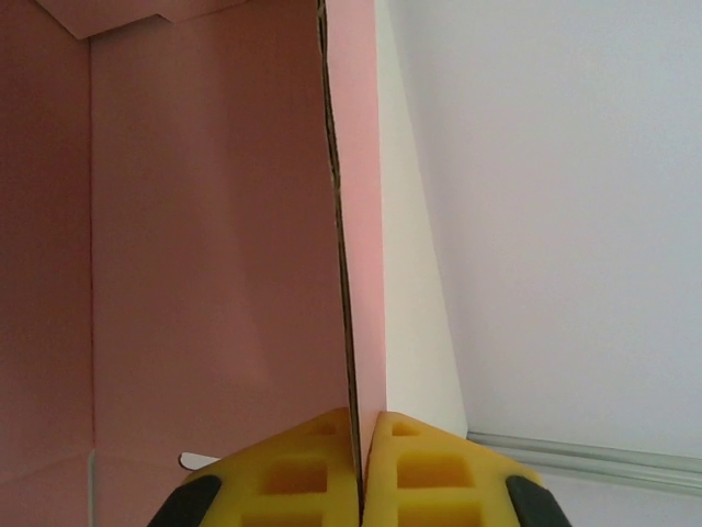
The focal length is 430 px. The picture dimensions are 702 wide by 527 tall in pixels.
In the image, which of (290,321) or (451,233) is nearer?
(290,321)

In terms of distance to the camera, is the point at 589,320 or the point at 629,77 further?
the point at 589,320

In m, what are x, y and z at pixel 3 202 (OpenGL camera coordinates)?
(-0.102, 0.018, -0.123)

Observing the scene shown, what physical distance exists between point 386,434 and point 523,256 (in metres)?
0.49

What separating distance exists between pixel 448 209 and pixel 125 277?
43.5 centimetres

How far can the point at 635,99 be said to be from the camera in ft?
1.30

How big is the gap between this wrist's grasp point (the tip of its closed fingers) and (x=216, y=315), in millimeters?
73

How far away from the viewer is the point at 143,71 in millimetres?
146

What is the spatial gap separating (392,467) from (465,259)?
0.51 meters

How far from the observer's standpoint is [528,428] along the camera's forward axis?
0.65 m

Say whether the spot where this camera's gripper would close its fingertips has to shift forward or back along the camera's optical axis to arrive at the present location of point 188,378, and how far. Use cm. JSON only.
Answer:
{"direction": "forward", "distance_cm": 5.5}

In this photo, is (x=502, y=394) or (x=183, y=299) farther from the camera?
(x=502, y=394)

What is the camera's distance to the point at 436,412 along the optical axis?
0.51 m

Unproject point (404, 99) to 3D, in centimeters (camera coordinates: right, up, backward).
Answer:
(5.4, 17.3, -45.3)

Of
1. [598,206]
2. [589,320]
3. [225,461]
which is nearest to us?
[225,461]

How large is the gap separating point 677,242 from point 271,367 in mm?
476

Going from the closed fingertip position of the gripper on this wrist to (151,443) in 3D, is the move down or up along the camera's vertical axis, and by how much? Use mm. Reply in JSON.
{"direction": "down", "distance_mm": 28}

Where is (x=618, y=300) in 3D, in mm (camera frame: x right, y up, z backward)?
(310, -43, -498)

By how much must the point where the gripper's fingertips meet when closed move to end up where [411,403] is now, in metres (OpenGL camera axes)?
(0.057, -0.103, -0.330)

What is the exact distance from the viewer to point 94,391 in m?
0.15

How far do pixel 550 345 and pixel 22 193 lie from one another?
1.906 ft

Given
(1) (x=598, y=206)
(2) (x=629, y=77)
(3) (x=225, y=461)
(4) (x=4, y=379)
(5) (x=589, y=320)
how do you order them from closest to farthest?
(3) (x=225, y=461) → (4) (x=4, y=379) → (2) (x=629, y=77) → (1) (x=598, y=206) → (5) (x=589, y=320)

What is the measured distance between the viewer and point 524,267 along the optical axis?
1.725 feet

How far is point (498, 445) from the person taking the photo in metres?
0.67

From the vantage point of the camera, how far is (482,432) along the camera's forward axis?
69.6cm

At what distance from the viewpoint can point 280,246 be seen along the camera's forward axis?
0.455 feet

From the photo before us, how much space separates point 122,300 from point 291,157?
78mm
